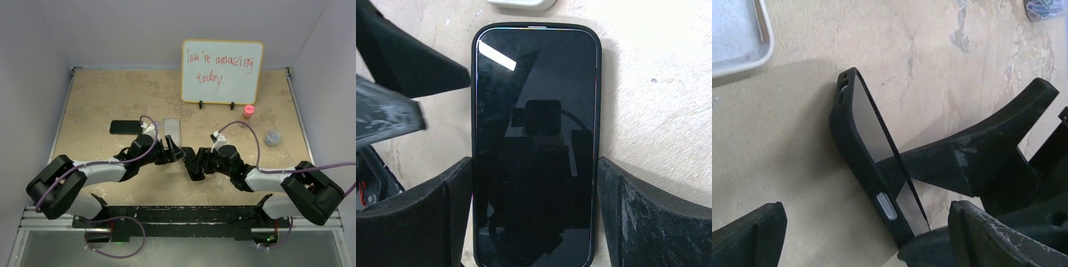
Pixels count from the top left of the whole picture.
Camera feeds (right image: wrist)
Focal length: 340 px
Compared with the fingertips, the phone seen at (862,141) sits off to the side by 4 mm left.
The forward distance from the fingertips along the gripper's axis to the phone seen at (862,141) is 40 mm.
